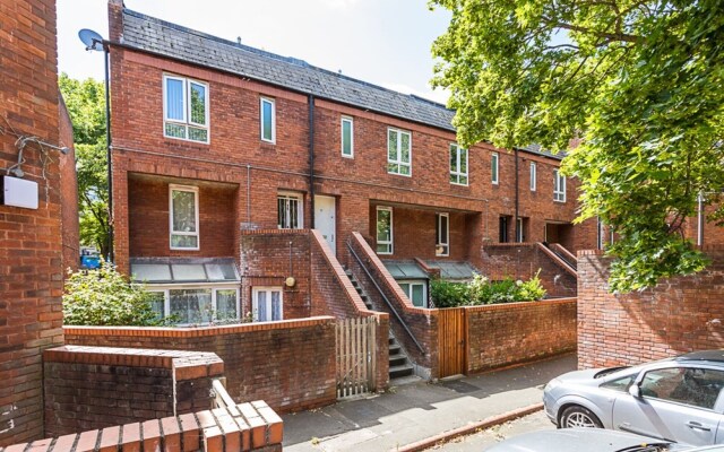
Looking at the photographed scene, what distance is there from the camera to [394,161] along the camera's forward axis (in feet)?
49.1

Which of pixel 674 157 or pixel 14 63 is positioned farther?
pixel 674 157

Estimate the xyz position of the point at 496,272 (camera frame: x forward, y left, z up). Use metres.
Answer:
(16.88, -5.92, -2.07)

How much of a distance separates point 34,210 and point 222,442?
312 cm

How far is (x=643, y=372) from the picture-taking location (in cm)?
482

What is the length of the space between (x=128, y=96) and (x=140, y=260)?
14.0 ft

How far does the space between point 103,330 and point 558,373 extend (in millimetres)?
9470

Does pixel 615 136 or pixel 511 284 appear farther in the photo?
pixel 511 284

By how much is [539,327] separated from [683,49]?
739 centimetres

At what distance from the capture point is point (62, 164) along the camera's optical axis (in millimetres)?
11383

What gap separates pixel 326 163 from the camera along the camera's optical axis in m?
13.2

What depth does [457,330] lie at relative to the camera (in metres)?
8.90

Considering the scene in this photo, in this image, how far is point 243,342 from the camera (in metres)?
6.32

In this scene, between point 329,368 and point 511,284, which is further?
point 511,284

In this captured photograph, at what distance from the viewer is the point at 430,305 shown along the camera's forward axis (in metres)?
12.6

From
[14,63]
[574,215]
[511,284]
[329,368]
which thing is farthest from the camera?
[574,215]

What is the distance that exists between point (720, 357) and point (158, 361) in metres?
6.11

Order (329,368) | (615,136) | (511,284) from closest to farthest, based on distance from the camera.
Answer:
(615,136) < (329,368) < (511,284)

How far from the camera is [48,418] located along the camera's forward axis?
3623mm

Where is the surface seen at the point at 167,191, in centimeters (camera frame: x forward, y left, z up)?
(1091, 555, 99)

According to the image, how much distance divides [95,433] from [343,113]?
12654mm

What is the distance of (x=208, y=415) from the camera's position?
8.03ft

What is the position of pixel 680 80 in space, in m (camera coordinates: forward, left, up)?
(4.70, -3.92, 1.79)
